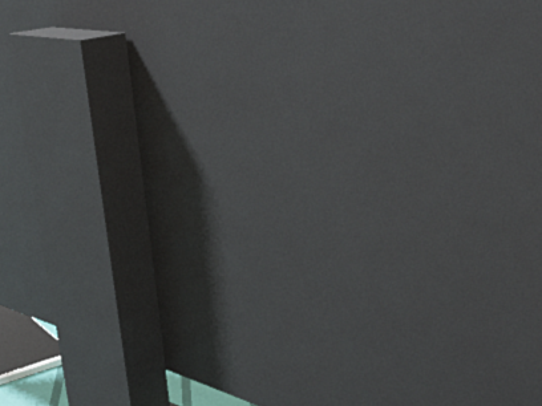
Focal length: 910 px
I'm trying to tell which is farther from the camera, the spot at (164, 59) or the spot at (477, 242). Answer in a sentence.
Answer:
Comparing how far the spot at (164, 59) and the spot at (477, 242) are from the camera, the farther is the spot at (164, 59).
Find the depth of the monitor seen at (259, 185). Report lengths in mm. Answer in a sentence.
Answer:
The distance between the lens and the monitor seen at (259, 185) is 393 mm.
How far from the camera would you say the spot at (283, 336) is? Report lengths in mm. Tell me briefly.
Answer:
The camera depth at the spot at (283, 336) is 409 mm.
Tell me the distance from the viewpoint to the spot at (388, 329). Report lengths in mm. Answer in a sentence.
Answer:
In camera coordinates, the spot at (388, 329) has a depth of 365 mm.
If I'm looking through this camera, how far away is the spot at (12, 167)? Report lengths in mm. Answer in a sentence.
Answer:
The spot at (12, 167) lies at roughly 521 mm from the camera.
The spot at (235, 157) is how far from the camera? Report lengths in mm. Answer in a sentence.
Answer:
The z-distance from the camera to the spot at (235, 157) is 398 mm.
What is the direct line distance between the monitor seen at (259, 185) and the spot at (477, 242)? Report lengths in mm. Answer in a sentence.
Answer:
The spot at (477, 242) lies at a distance from the monitor seen at (259, 185) of about 107 mm.
